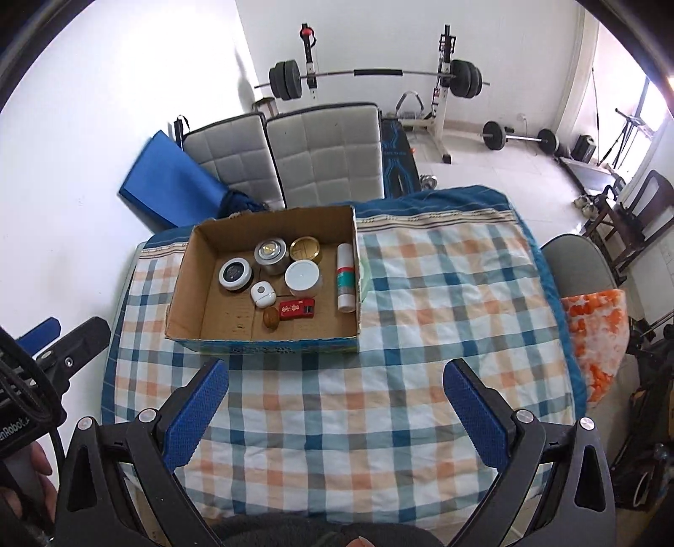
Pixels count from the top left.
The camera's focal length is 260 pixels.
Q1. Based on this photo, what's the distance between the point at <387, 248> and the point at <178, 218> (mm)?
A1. 732

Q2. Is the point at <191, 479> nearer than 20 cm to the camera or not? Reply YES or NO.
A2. NO.

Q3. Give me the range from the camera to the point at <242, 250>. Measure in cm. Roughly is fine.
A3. 57

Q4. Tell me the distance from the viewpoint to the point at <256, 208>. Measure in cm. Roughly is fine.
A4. 103

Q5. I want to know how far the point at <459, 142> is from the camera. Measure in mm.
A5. 1859

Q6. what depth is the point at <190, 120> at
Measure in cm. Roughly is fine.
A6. 89

